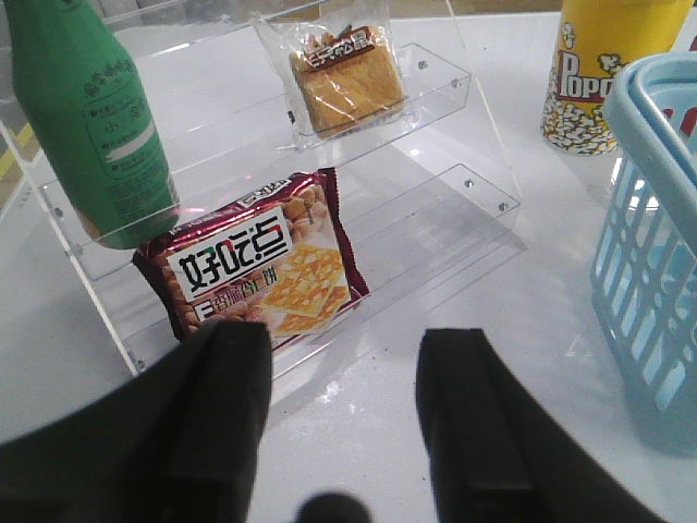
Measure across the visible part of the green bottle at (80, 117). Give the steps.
Real span ~ 6.4 cm
Opposite edges: (38, 139), (142, 86)
Apparent span = sqrt((142 - 38)**2 + (139 - 86)**2) = 117 px
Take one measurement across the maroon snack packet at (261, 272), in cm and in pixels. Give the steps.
Real span ~ 13.6 cm
Opposite edges: (169, 316), (345, 234)
Apparent span = sqrt((345 - 169)**2 + (316 - 234)**2) = 194 px
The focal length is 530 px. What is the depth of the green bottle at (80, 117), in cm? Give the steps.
Depth = focal length * real span / apparent span = 530 * 6.4 / 117 = 29.0 cm
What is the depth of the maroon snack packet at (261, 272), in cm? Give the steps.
Depth = focal length * real span / apparent span = 530 * 13.6 / 194 = 37.2 cm
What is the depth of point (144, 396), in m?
0.084
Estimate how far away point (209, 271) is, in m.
0.341
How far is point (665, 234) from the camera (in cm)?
31.6
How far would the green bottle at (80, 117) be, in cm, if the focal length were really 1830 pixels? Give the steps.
Depth = focal length * real span / apparent span = 1830 * 6.4 / 117 = 100.1 cm
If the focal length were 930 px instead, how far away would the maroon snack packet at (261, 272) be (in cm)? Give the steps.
Depth = focal length * real span / apparent span = 930 * 13.6 / 194 = 65.2 cm
